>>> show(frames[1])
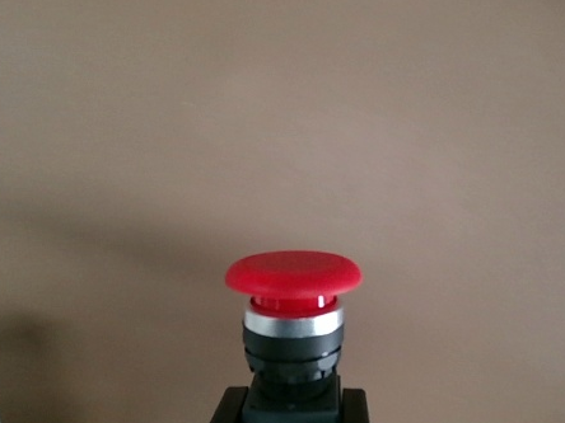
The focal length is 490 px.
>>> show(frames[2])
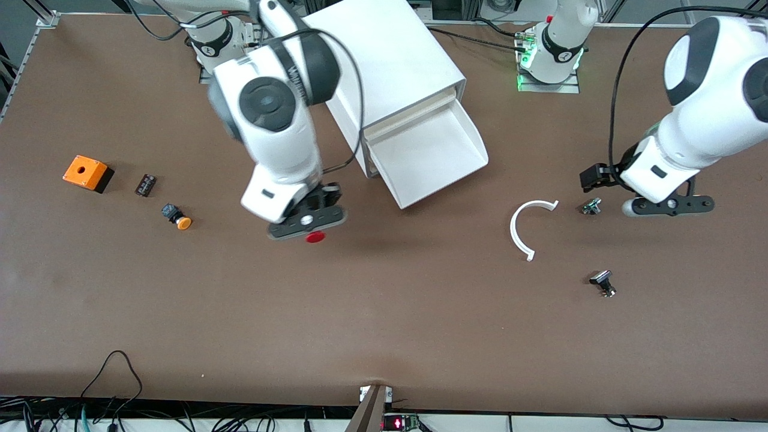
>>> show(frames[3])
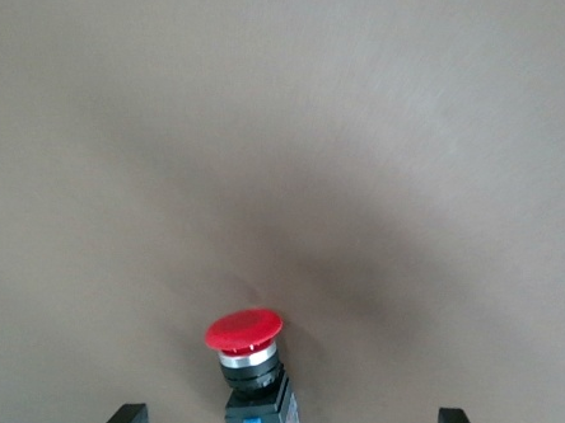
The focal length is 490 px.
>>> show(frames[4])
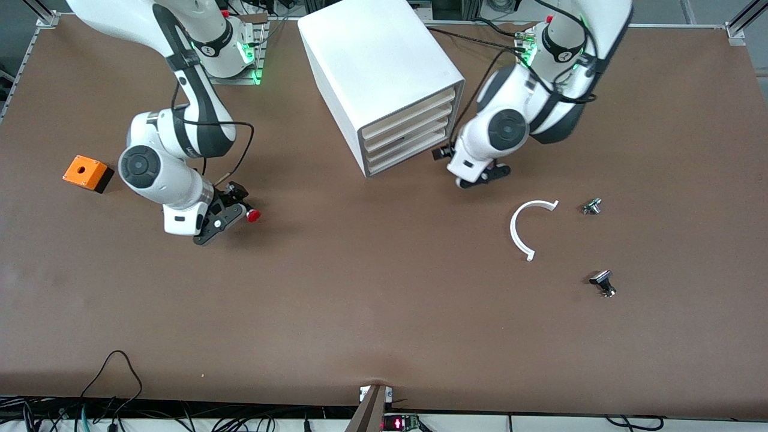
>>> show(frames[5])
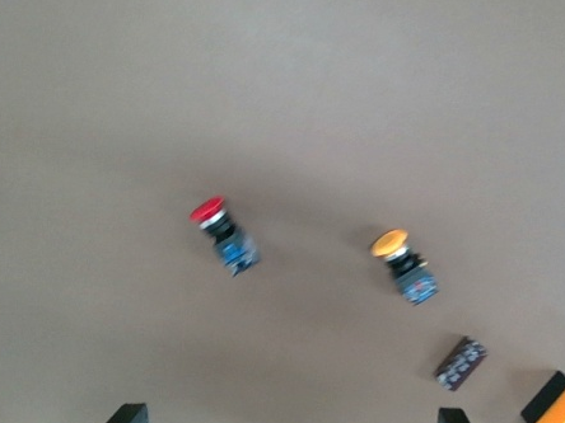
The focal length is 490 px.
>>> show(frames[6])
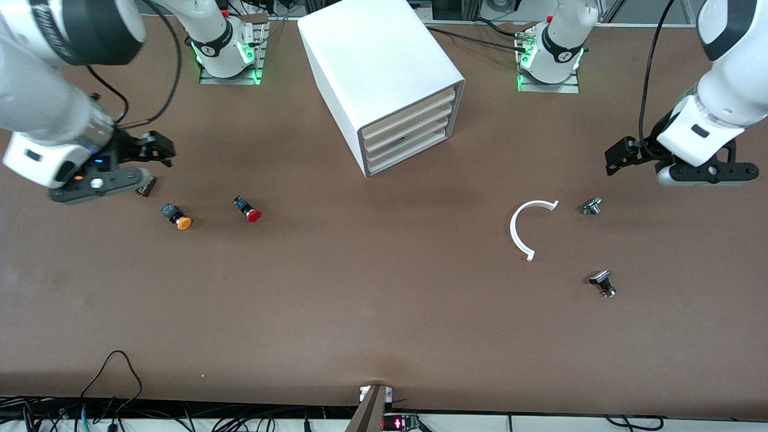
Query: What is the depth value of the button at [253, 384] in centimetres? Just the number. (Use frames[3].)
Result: 23.4
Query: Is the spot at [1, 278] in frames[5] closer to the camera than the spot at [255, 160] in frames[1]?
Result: no
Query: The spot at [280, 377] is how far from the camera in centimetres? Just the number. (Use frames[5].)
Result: 57.5
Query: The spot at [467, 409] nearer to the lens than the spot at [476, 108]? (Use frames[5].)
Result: no
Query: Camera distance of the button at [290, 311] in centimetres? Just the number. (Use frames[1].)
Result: 13.3
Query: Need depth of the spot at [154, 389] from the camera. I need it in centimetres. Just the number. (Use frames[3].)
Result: 28.3
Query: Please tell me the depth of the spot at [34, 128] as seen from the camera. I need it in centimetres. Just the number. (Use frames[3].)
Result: 27.3
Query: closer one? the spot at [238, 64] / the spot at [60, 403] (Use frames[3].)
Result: spot at [238, 64]
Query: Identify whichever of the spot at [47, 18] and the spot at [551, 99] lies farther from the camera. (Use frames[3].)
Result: spot at [47, 18]
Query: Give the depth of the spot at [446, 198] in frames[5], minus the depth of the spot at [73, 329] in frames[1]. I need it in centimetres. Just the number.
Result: 7.1
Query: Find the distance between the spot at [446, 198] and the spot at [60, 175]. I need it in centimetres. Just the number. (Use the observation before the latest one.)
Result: 40.6
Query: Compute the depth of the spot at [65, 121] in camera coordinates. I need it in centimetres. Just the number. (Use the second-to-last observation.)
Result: 52.0
